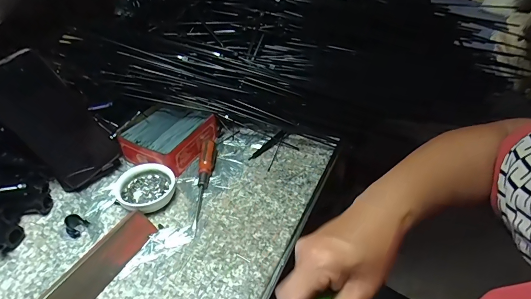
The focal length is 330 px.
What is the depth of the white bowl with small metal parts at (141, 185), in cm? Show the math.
Edges: (114, 189), (175, 189)
Actual size parallel to the image plane ~ 8.0 cm
Size in pixels = 175 - 114 = 61 px
Distance from the camera = focal length * actual size / size in pixels = 330 * 8.0 / 61 = 43.3 cm
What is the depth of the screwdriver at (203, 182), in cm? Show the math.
Edges: (211, 140), (194, 235)
Actual size parallel to the image plane ~ 13.1 cm
Size in pixels = sqrt((211 - 194)**2 + (235 - 140)**2) = 97 px
Distance from the camera = focal length * actual size / size in pixels = 330 * 13.1 / 97 = 44.6 cm
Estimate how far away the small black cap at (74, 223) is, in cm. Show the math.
Edges: (64, 219), (81, 233)
Actual size parallel to the image plane ~ 2.6 cm
Size in pixels = sqrt((81 - 64)**2 + (233 - 219)**2) = 22 px
Distance from the camera = focal length * actual size / size in pixels = 330 * 2.6 / 22 = 39.0 cm
